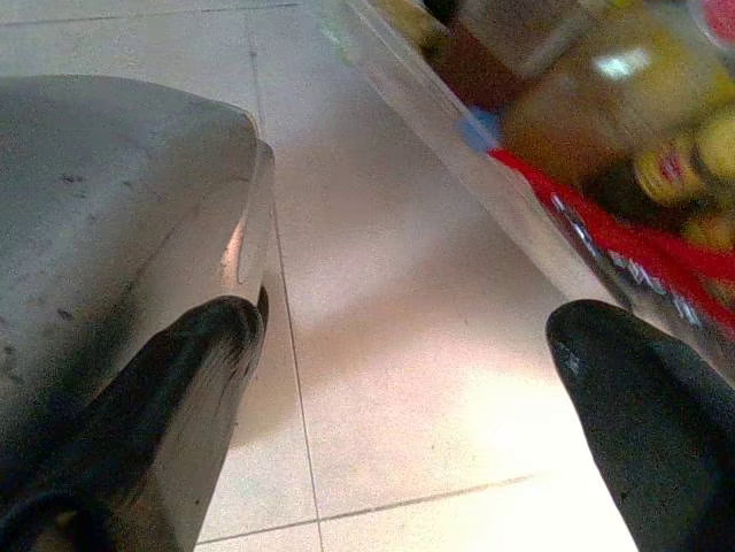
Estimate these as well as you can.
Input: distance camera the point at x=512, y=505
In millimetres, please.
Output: Approximately 510 mm.
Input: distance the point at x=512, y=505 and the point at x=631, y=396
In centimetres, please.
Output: Approximately 51.2 cm.
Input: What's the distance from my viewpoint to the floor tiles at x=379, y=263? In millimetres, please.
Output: Approximately 521 mm.
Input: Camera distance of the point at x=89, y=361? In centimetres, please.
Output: Approximately 7.9 cm.
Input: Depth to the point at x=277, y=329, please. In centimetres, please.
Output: Approximately 51.1 cm.
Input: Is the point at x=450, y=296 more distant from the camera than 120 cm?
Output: No.
